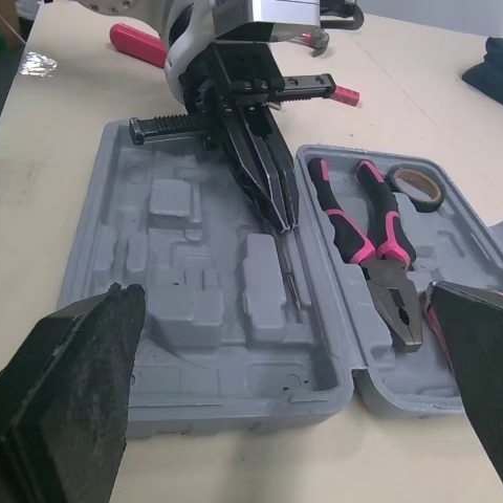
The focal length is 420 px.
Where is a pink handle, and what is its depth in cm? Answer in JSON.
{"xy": [133, 42], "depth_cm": 37.6}
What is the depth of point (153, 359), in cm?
16.9
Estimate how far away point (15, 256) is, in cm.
20.0
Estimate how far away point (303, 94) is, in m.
0.24
